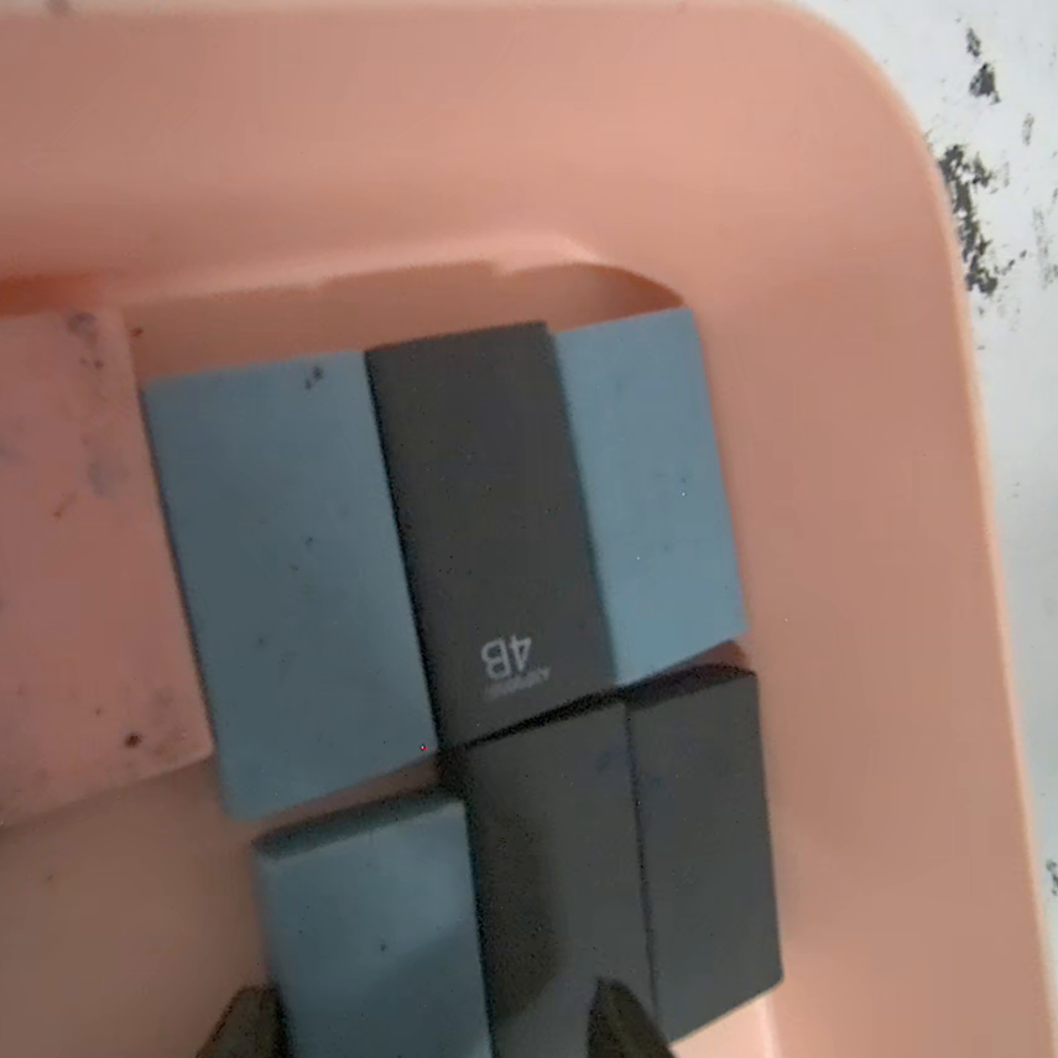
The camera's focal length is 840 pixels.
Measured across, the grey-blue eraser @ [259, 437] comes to 24 millimetres.
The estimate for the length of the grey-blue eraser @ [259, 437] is 44 millimetres.
